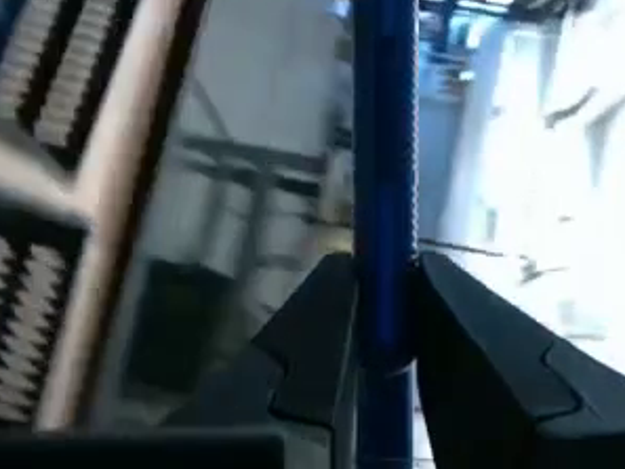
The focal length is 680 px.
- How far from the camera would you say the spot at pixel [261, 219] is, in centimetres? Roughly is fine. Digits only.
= 317
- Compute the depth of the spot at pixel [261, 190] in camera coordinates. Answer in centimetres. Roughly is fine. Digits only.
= 315
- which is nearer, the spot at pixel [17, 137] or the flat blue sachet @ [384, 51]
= flat blue sachet @ [384, 51]
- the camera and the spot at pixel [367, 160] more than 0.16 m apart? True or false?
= False
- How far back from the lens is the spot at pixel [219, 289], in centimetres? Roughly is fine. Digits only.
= 310
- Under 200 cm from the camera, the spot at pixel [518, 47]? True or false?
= False
